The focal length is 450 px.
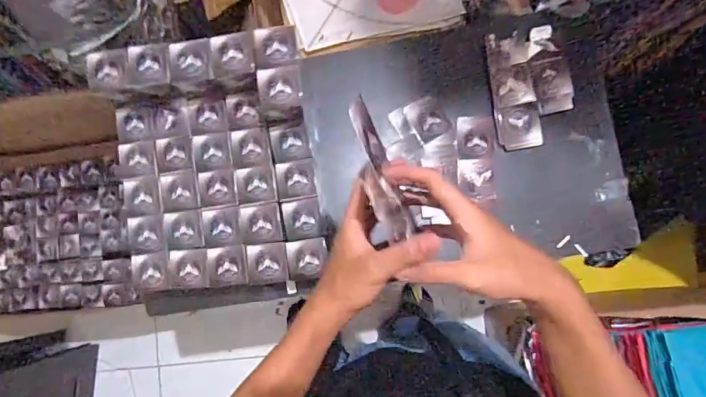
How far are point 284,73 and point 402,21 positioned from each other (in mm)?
360

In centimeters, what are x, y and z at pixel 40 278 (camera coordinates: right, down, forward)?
(-82.6, 21.0, 109.0)

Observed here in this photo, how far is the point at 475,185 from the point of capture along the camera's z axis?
734mm

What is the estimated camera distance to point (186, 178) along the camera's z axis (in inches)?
26.83

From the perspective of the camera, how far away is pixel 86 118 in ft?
3.490

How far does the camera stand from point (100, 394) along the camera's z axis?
4.473ft

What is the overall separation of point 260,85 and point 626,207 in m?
0.593

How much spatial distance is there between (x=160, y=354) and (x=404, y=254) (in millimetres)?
1330

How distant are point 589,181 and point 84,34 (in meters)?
0.800

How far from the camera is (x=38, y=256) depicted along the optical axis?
3.573ft

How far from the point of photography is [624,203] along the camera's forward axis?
29.49 inches

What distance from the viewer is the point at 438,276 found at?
364 millimetres

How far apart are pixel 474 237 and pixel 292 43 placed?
0.404 m

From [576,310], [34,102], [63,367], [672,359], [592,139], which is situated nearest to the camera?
[576,310]

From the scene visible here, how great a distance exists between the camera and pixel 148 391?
1.368 m

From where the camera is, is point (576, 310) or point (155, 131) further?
point (155, 131)

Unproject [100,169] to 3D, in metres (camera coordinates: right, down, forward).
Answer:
(-0.653, -0.077, 1.097)

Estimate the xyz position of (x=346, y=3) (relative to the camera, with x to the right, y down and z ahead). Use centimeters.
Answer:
(-1.8, -38.7, 91.2)

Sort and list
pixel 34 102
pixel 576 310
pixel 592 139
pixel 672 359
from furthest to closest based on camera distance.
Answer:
pixel 34 102 > pixel 592 139 > pixel 672 359 > pixel 576 310

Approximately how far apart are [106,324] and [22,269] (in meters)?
0.377

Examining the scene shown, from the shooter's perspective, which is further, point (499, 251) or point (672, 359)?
point (672, 359)

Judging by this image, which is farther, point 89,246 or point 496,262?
point 89,246

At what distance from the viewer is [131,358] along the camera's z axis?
4.620 ft
